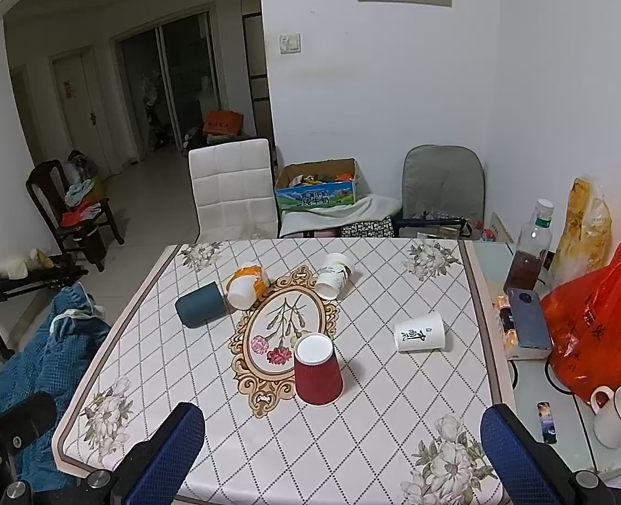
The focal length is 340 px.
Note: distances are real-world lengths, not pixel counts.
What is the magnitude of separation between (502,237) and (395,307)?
789 millimetres

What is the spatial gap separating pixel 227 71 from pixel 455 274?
153.37 inches

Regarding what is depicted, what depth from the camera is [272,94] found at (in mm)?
1366

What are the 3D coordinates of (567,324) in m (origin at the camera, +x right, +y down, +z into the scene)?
(0.468, 0.113, 0.476)

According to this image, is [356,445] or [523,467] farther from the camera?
[356,445]

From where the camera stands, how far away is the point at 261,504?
1.239ft

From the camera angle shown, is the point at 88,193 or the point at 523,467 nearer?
the point at 523,467

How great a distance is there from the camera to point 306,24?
1159mm

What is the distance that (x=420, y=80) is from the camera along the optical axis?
123.3cm

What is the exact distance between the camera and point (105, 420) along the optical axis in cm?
49.7

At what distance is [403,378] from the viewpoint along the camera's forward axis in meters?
0.526

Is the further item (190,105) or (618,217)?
(190,105)

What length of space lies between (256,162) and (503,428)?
146.2 cm

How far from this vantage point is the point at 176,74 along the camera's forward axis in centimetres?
385.2

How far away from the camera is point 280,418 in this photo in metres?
0.490

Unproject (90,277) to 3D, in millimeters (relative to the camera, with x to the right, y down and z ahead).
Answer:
(-1670, 113, 2170)

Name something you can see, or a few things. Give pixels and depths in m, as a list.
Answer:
- side shelf (558, 408): 0.421 m
- dark teal cup (200, 304): 0.664 m
- table (300, 475): 0.404 m
- red bag (598, 326): 0.390 m
- bottle (529, 253): 0.595 m
- red paper cup (318, 370): 0.460 m

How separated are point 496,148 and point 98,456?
62.98 inches
